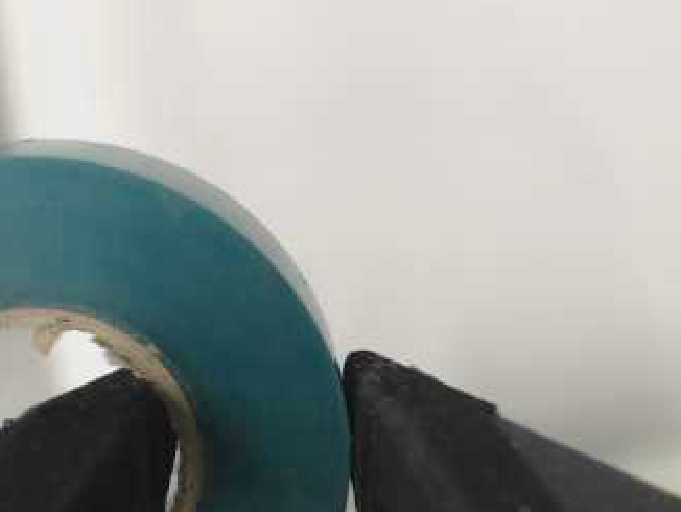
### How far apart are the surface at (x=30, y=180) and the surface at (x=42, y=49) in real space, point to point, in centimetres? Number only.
10.6

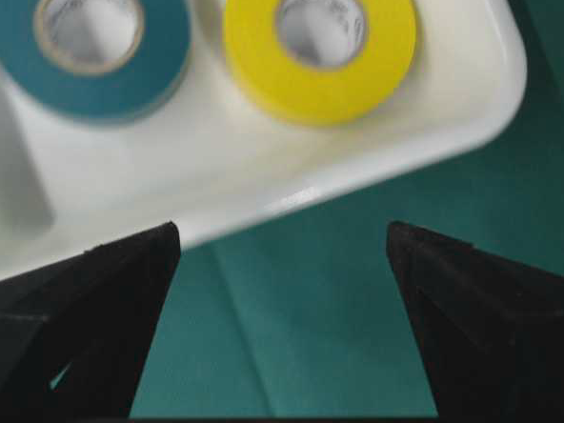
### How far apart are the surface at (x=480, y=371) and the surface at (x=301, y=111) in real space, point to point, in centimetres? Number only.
13.7

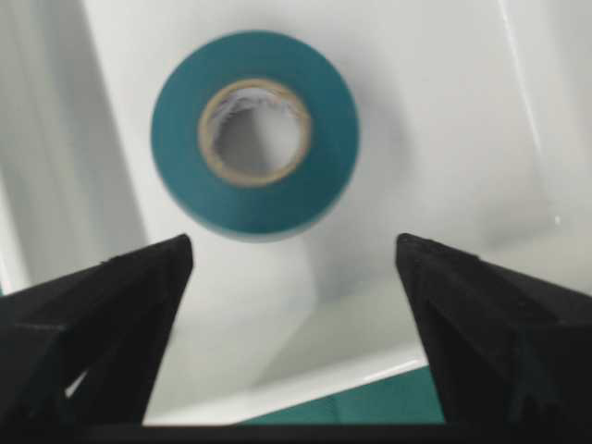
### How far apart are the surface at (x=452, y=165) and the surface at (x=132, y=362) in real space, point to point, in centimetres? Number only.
15.9

